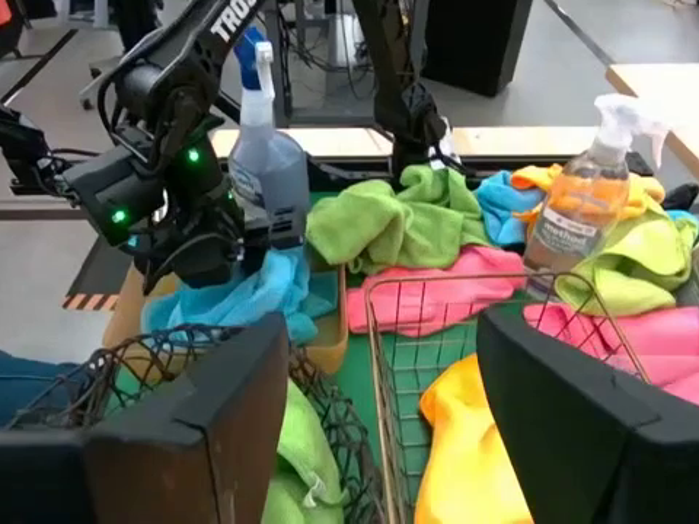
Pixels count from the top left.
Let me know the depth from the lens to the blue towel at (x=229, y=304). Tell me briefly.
0.489 m from the camera.
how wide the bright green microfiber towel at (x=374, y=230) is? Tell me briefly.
Around 0.118 m, I'd say.
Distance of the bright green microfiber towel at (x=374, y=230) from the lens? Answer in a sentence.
Its depth is about 0.535 m.
